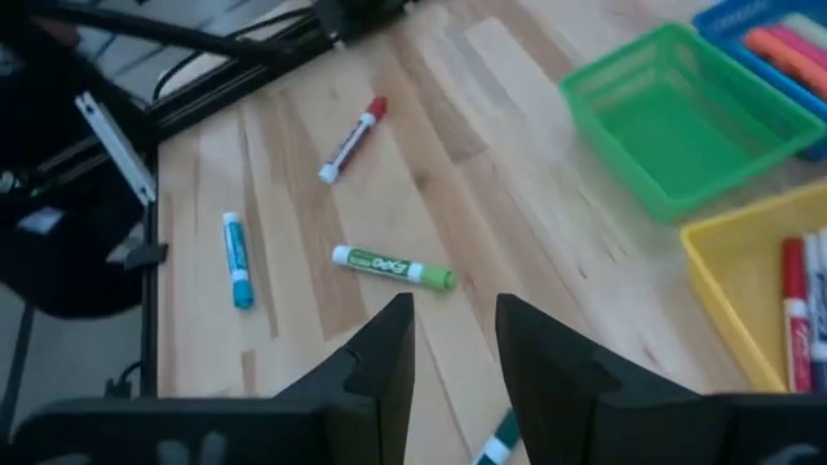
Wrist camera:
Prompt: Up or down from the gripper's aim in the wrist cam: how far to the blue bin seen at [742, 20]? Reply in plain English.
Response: I'd say 0.104 metres up.

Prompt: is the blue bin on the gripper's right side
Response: yes

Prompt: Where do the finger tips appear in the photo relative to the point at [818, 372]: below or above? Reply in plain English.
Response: In the photo, the finger tips are above the point at [818, 372].

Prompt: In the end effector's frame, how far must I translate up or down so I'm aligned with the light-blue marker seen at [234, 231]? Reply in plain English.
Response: Shift 0.103 metres down.

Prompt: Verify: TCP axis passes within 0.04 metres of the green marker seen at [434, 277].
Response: no

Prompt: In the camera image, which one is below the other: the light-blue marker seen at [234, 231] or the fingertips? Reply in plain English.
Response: In the camera image, the fingertips are below the light-blue marker seen at [234, 231].

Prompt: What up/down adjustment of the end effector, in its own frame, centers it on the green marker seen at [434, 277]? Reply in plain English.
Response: It's 0.104 metres down.

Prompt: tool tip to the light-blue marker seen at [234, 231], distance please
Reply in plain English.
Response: 0.410 metres away.

